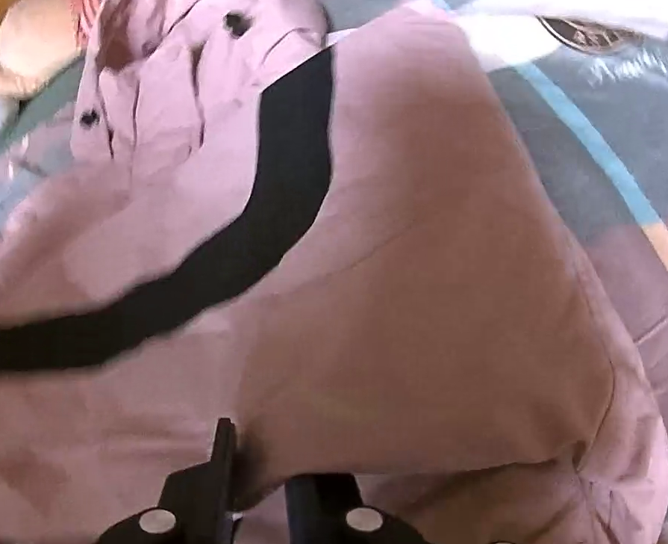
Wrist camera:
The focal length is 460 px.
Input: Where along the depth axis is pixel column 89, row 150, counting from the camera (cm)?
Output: 37.0 cm
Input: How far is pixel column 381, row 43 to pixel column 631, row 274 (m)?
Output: 0.171 m
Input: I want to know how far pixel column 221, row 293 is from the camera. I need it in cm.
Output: 20.1 cm
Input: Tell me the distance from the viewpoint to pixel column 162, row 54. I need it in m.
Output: 0.341 m
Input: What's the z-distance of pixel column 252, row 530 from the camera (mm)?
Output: 152 mm
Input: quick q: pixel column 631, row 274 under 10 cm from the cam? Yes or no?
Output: No
